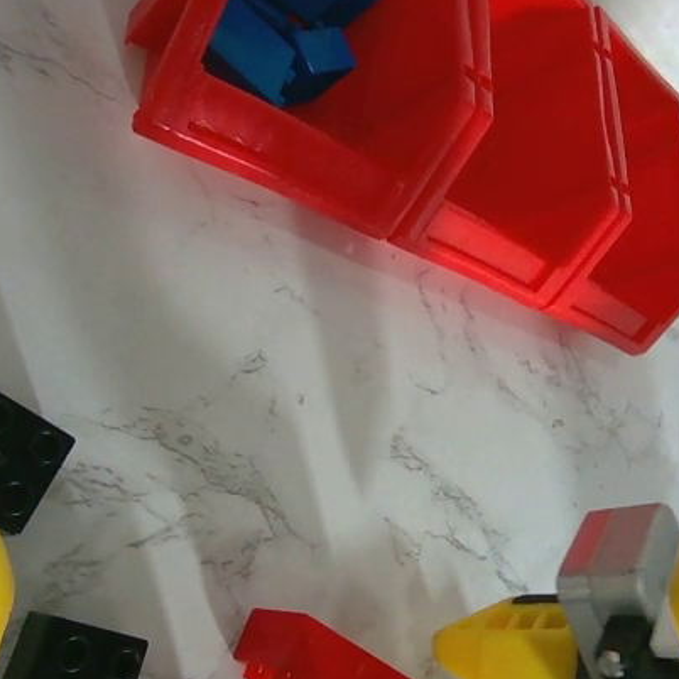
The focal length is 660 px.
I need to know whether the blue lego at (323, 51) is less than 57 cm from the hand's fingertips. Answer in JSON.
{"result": true}
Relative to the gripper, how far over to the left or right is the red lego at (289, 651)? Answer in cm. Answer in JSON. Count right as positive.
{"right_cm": -1.7}
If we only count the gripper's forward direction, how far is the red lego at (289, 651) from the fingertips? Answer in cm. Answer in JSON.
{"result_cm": 7.1}
